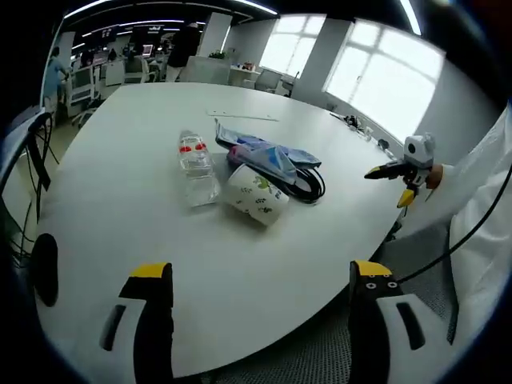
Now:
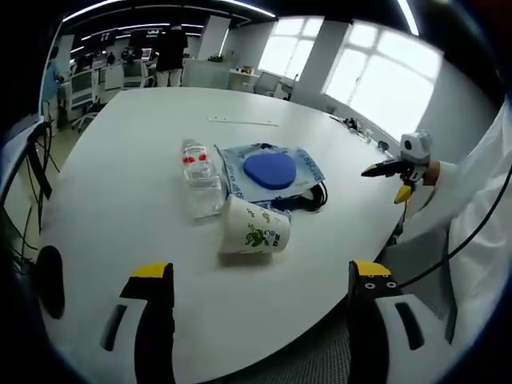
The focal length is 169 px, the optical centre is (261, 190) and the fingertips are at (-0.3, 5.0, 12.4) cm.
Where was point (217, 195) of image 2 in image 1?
[212, 184]
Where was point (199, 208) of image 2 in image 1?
[195, 197]
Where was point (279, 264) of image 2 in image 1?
[277, 253]
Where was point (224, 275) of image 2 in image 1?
[221, 263]
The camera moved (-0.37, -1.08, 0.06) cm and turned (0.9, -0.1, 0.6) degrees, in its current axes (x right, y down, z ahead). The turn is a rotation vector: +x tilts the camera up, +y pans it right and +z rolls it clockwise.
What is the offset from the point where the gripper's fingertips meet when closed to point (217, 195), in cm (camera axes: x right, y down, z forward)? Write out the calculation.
Match in image 1: (212, 184)
Lens distortion: small
Without the rotation = (212, 184) rotated by (-0.9, 0.1, -0.6) degrees = (212, 187)
Disparity in y = 187 - 195 = -8 px, too small to triangulate
Estimated depth ≈ 24.4 cm
Right of the camera = (x - centre x) × depth / focal length = (217 - 261) × 24.4 / 169 = -6.4 cm
Down from the camera = (y - centre y) × depth / focal length = (195 - 190) × 24.4 / 169 = 0.7 cm
From the fingertips = (right, down, depth) - fingertips = (-6.4, 0.7, 24.4) - (-0.3, 5.0, 12.4) = (-6.1, -4.3, 12.0) cm
Between the fingers? no
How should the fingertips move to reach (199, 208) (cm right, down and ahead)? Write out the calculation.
Match in image 1: (195, 197)
Lens distortion: small
Without the rotation = (195, 197) rotated by (-0.9, 0.1, -0.6) degrees = (195, 200)
Disparity in y = 200 - 208 = -8 px, too small to triangulate
Estimated depth ≈ 23.6 cm
Right of the camera ≈ -9.1 cm
Down from the camera ≈ 2.6 cm
From the fingertips = (right, down, depth) - fingertips = (-9.1, 2.6, 23.6) - (-0.3, 5.0, 12.4) = (-8.8, -2.4, 11.2) cm
Between the fingers? no
